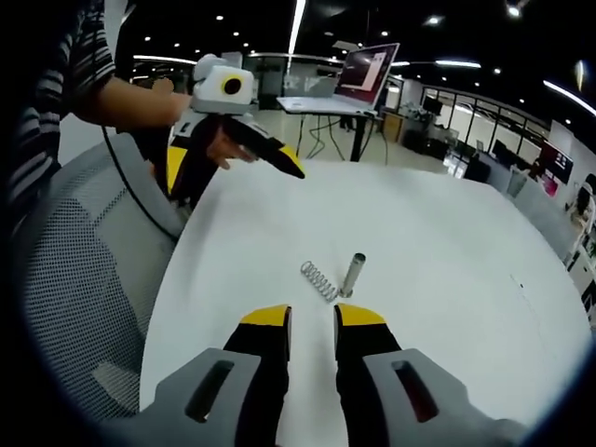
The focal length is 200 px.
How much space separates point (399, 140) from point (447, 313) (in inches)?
201.93

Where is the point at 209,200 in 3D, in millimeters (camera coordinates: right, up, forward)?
(-175, 37, 324)

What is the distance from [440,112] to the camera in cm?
345.2

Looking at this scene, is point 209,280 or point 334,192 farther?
point 334,192

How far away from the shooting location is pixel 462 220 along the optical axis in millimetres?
361

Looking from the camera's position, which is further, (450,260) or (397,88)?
(397,88)

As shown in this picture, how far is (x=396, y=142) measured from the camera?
435.0 centimetres

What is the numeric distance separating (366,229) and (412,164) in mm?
3748

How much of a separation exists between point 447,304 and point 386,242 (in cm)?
13.0

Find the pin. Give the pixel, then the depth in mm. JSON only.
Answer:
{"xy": [353, 274], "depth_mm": 177}

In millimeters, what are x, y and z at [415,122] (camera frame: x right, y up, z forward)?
(2721, 2457, 3932)

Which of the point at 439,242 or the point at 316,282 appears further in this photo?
the point at 439,242

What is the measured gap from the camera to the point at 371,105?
473 mm

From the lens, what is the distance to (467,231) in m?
0.325

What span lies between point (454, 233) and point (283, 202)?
342 mm

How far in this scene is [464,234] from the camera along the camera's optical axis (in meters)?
0.315

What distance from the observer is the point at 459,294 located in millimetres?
198

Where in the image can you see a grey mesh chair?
(75,280)

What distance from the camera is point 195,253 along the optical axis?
8.79 inches
